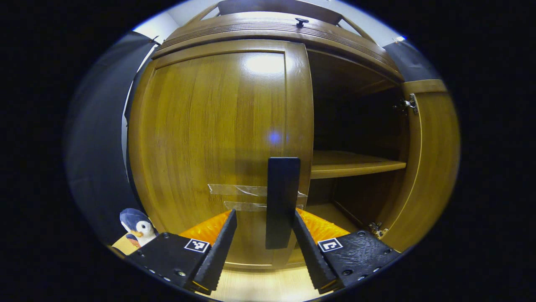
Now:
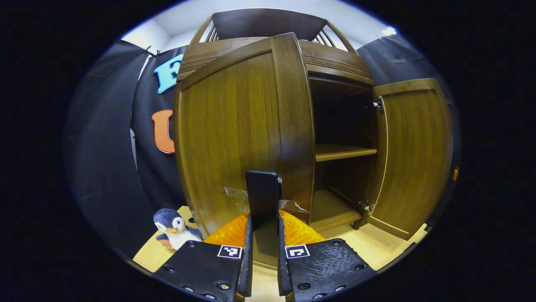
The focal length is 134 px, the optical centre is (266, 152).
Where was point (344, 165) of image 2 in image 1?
[359, 179]
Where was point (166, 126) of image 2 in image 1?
hidden
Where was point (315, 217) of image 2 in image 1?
hidden
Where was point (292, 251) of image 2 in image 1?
on the gripper
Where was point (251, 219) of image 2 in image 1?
on the gripper
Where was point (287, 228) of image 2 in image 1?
on the gripper
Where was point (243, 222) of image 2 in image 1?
on the gripper
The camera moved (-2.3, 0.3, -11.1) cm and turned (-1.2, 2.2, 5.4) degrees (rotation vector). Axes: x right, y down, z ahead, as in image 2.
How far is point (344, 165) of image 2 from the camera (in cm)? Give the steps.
Same point in image 1: (359, 179)
Lens distortion: too large to triangulate
Depth by eye ≈ 47.6 cm
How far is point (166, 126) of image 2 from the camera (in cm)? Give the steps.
Same point in image 1: hidden, so can't triangulate
Depth by eye ≈ 58.7 cm
